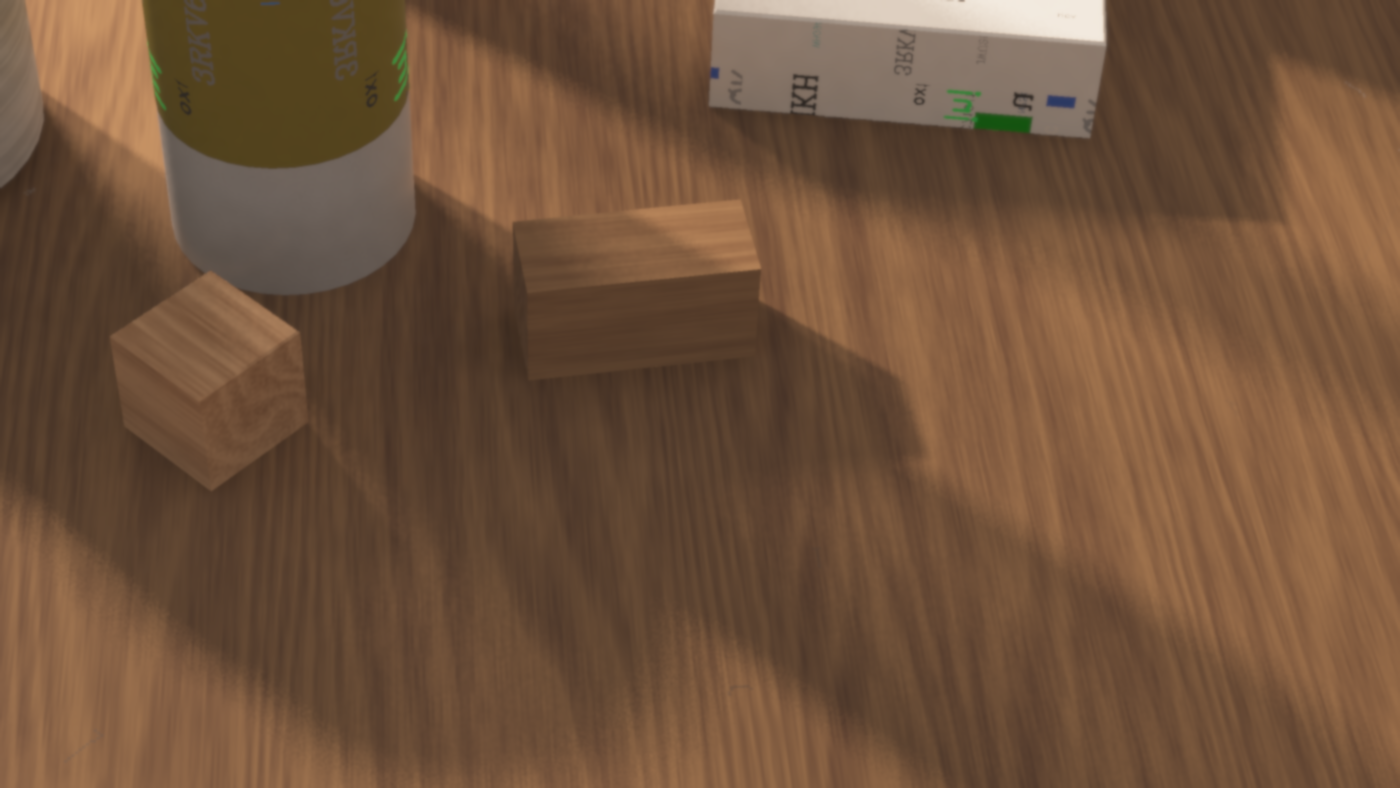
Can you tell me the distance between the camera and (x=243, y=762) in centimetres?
56.1

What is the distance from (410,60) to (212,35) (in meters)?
0.123

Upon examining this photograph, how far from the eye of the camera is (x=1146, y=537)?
613mm

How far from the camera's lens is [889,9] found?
694 mm

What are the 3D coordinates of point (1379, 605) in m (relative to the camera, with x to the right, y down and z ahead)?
(0.150, 0.047, 0.602)

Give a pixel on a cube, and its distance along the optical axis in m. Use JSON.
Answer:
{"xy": [210, 379], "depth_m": 0.596}

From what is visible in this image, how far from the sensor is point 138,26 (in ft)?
2.392

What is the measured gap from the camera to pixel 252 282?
0.657 m

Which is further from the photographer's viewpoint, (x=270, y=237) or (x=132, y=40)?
(x=132, y=40)

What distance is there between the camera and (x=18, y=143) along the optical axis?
674 mm

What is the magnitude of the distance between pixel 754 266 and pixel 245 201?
0.394 ft

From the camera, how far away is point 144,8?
0.620 meters

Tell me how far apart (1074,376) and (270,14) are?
20.5 centimetres

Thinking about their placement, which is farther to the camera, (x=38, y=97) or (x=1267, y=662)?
(x=38, y=97)

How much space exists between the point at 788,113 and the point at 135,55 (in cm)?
17.3

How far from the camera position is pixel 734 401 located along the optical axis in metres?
0.639

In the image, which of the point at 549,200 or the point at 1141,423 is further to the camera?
the point at 549,200

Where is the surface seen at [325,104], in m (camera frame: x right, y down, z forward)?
(-0.085, -0.066, 0.621)
